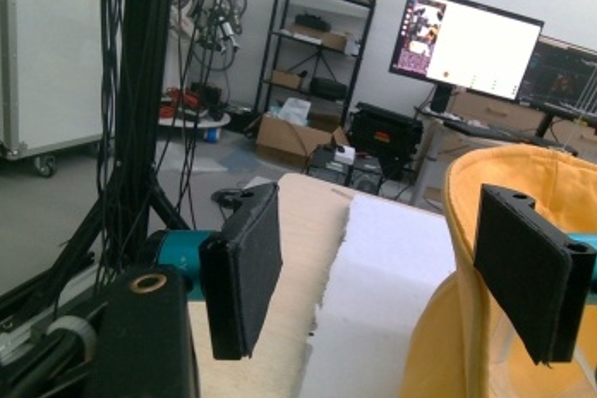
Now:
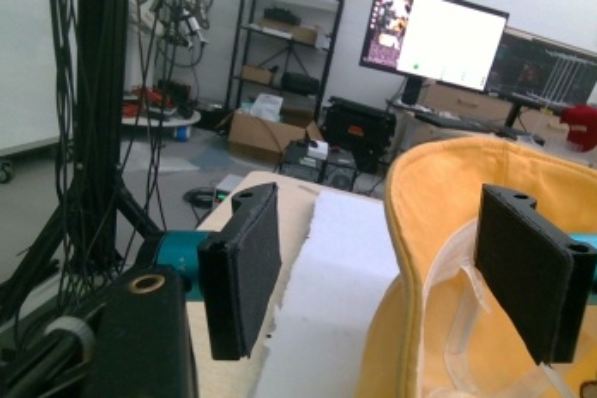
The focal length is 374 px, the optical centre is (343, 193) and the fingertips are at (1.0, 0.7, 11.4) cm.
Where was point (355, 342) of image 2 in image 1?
[395, 345]
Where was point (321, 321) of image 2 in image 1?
[360, 322]
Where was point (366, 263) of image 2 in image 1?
[401, 267]
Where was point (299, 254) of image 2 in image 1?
[336, 256]
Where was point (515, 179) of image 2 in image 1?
[564, 189]
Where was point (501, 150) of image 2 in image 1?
[550, 159]
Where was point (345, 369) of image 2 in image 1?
[386, 371]
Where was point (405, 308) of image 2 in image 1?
[464, 310]
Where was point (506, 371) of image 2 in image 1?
[548, 384]
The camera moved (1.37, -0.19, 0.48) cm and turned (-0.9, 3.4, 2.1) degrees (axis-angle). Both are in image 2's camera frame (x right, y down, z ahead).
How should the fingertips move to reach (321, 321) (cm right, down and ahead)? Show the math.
In image 1: (360, 322)
Lens distortion: small
Without the rotation = (360, 322) rotated by (0.9, -3.4, -2.1) degrees = (342, 315)
Parallax in x = 342 − 321 = 21 px
Pixels from centre = 342 − 343 = -1 px
Depth = (focal length × move right − pixels from centre × move ahead) ÷ parallax = (374 × 1.37 − (-1) × 0.48) ÷ 21 = (512.38 − (-0.48)) ÷ 21 = 512.86 ÷ 21 = 24.4 cm
Right of the camera = (x − centre x) × depth ÷ focal length = (321 − 343) × 24.4 ÷ 374 = -1.4 cm
Down from the camera = (y − centre y) × depth ÷ focal length = (321 − 193) × 24.4 ÷ 374 = 8.4 cm
From the fingertips = (right, down, depth) − fingertips = (-1.4, 8.4, 24.4) − (1.0, 0.7, 11.4) = (-2.4, 7.7, 13.0) cm
If I closed now, would that point be between the fingertips? no
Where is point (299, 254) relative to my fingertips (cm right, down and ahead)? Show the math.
In image 1: (336, 256)
Lens distortion: small
Without the rotation = (336, 256) rotated by (0.9, -3.4, -2.1) degrees = (316, 251)
Parallax in x = 316 − 299 = 17 px
Pixels from centre = 316 − 343 = -27 px
Depth = (focal length × move right − pixels from centre × move ahead) ÷ parallax = (374 × 1.37 − (-27) × 0.48) ÷ 17 = (512.38 − (-12.96)) ÷ 17 = 525.34 ÷ 17 = 30.9 cm
Right of the camera = (x − centre x) × depth ÷ focal length = (299 − 343) × 30.9 ÷ 374 = -3.6 cm
Down from the camera = (y − centre y) × depth ÷ focal length = (254 − 193) × 30.9 ÷ 374 = 5.0 cm
From the fingertips = (right, down, depth) − fingertips = (-3.6, 5.0, 30.9) − (1.0, 0.7, 11.4) = (-4.6, 4.3, 19.5) cm
If I closed now, would that point be between the fingertips? no
